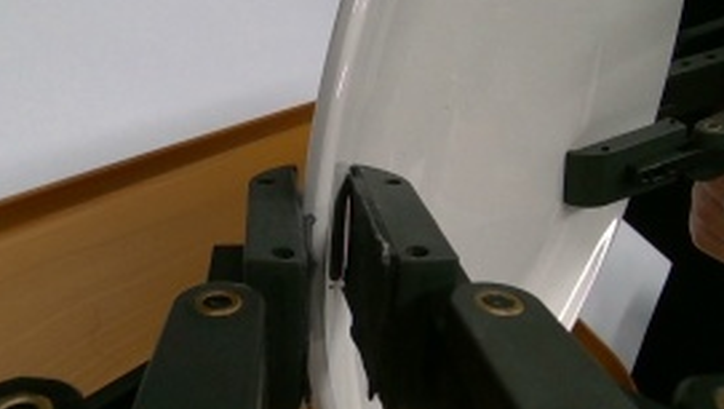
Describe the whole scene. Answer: A black gripper in the foreground has its jaws on either side of the rim of a white plate that is tilted up on its edge. Another black gripper finger is at the plate's far side on the right, with part of a hand visible near the edge of the view. Behind them are a brown wood-coloured surface and a pale, plain area.
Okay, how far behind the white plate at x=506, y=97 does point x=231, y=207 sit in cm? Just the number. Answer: 10.8
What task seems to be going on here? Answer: Holding or handing over a plate.
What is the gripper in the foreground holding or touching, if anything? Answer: It has the rim of a white plate between its jaws.
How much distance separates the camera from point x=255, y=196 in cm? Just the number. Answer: 10.0
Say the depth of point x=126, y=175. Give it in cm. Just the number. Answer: 25.2
